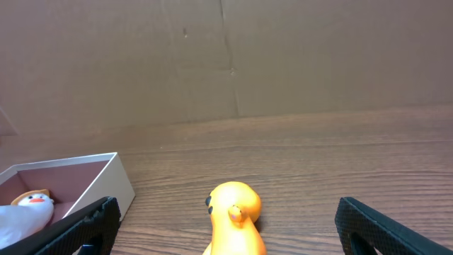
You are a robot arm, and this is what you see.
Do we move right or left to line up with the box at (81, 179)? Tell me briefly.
My answer: left.
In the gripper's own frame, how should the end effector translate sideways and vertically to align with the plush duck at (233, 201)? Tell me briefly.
Shift 0.011 meters right and 0.126 meters down.
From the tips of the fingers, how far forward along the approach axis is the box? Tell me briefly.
0.250 meters forward.
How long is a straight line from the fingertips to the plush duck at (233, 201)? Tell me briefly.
The plush duck at (233, 201) is 0.191 meters away.
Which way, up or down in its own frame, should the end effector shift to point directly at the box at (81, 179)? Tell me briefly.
Move down.
